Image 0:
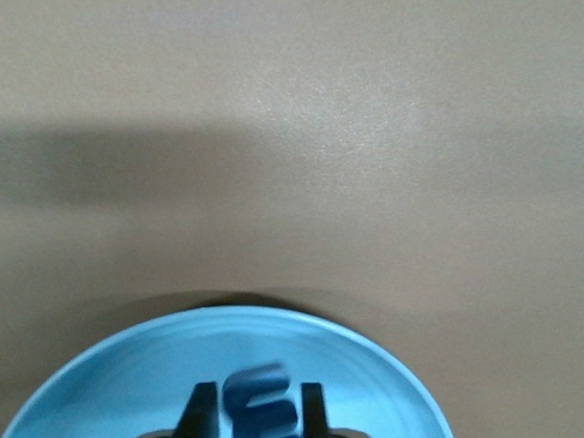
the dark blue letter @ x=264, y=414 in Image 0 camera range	184 mm.
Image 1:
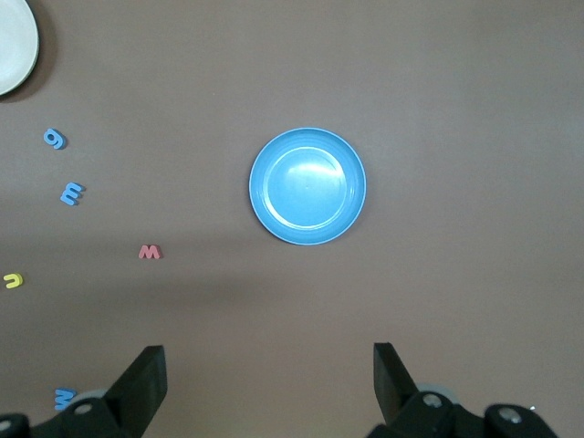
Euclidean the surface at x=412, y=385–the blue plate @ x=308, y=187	511 mm.
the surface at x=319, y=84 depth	604 mm.
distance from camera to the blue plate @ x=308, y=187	614 mm.
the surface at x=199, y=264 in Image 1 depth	625 mm.
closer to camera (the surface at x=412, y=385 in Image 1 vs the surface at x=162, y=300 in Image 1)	The surface at x=412, y=385 in Image 1.
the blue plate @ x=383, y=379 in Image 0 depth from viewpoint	194 mm.
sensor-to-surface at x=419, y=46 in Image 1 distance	604 mm.
